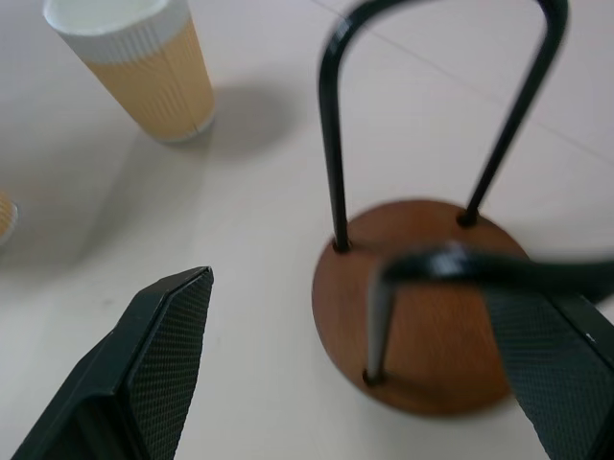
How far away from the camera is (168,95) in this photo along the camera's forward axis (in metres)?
0.224

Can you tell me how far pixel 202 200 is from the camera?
228 mm

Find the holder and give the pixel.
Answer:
[423, 316]

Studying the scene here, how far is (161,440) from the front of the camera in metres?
0.067

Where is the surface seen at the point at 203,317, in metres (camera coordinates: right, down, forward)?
(-0.025, 0.022, 0.095)

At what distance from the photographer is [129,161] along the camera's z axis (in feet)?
0.817

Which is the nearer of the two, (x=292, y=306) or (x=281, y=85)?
(x=292, y=306)

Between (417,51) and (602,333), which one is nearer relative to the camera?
(602,333)

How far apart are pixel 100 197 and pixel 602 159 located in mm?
296

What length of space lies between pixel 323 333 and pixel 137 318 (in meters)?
0.115

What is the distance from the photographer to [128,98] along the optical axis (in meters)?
0.223

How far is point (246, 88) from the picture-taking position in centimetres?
26.9

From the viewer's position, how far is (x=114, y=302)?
0.656 ft

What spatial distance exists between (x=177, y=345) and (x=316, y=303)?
4.30 inches

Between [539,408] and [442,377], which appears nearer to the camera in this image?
[539,408]

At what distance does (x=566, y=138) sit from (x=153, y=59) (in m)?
0.235

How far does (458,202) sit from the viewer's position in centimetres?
20.3

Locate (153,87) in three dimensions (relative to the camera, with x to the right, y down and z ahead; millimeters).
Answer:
(-87, -84, 218)
